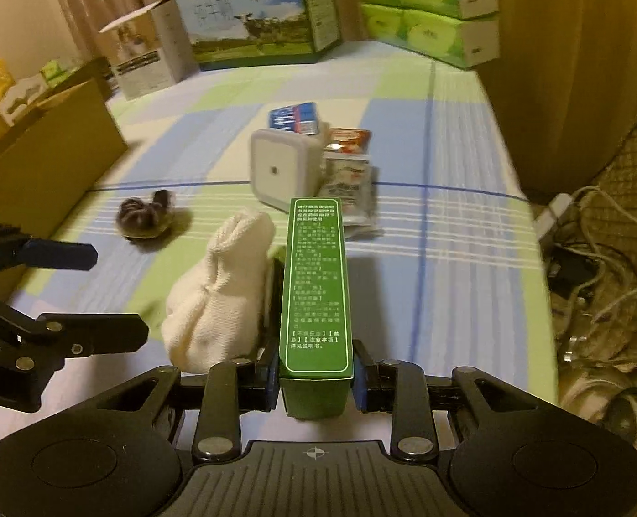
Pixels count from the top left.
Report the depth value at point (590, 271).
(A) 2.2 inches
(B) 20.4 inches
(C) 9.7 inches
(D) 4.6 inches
B
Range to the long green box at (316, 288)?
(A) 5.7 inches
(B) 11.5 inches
A
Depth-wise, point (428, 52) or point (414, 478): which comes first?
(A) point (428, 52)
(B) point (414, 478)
B
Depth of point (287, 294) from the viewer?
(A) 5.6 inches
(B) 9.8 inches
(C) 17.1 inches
A
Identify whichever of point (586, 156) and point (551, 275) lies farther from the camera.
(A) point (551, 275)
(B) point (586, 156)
B
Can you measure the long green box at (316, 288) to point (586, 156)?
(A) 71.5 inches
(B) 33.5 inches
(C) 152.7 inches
B
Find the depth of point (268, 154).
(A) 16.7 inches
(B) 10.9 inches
B
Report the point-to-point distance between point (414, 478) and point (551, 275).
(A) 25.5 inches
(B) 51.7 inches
A
